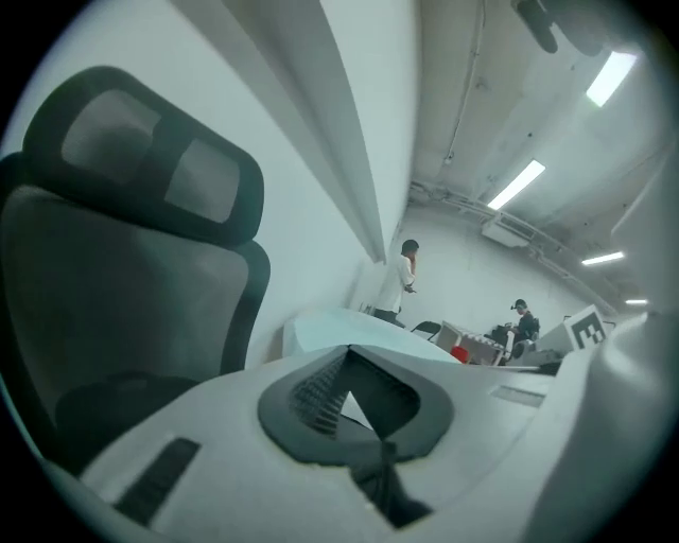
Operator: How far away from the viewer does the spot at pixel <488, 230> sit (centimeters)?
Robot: The camera is 274.7cm from the spot at pixel <488, 230>.
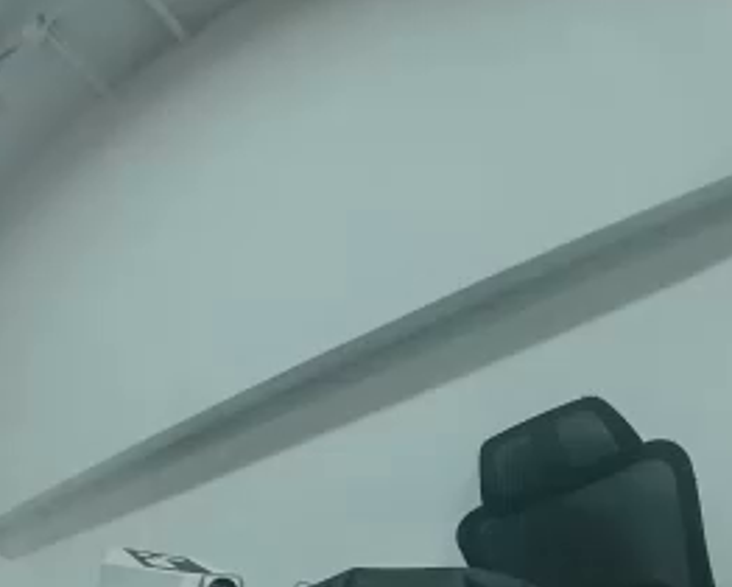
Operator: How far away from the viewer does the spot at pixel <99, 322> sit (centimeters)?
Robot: The camera is 120.3cm from the spot at pixel <99, 322>.
